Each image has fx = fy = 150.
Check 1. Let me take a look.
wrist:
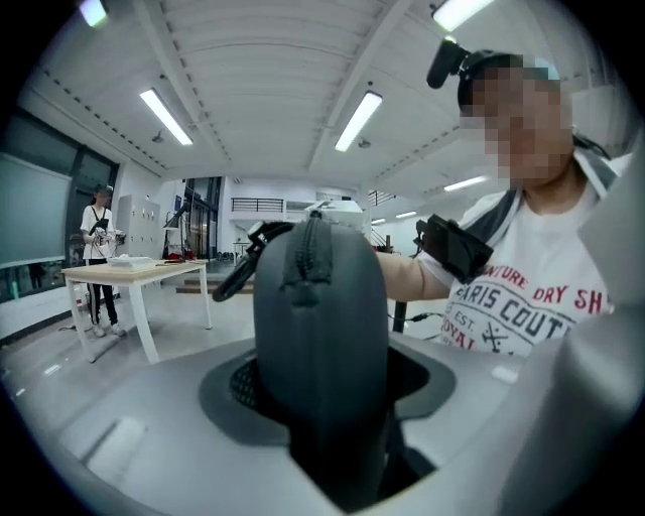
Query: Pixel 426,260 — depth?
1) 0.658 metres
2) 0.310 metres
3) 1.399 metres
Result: 2
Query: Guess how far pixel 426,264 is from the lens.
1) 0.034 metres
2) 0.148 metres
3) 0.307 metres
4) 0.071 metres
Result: 3
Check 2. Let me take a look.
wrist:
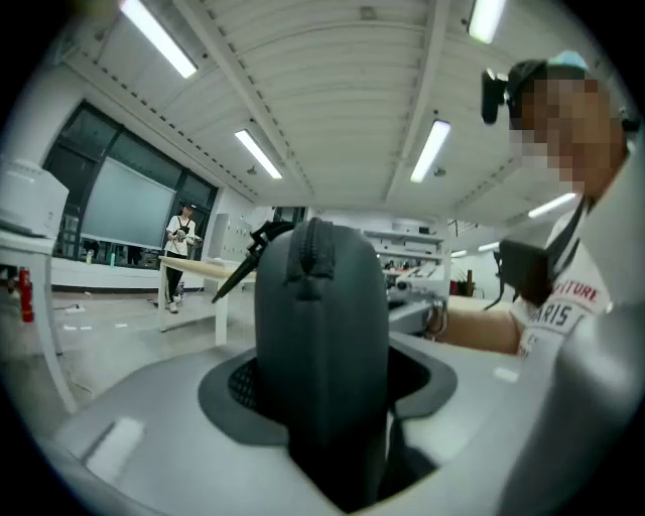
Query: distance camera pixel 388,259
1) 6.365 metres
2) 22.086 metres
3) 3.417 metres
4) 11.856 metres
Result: 3
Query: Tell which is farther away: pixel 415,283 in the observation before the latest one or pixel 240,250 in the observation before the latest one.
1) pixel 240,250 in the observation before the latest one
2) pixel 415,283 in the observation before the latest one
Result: 1
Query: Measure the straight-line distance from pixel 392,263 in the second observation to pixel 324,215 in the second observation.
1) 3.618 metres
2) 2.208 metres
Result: 2
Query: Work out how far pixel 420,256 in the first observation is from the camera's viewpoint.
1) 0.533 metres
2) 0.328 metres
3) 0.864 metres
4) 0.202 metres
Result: 2
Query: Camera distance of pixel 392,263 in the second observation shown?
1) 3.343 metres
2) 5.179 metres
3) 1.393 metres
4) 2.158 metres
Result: 1
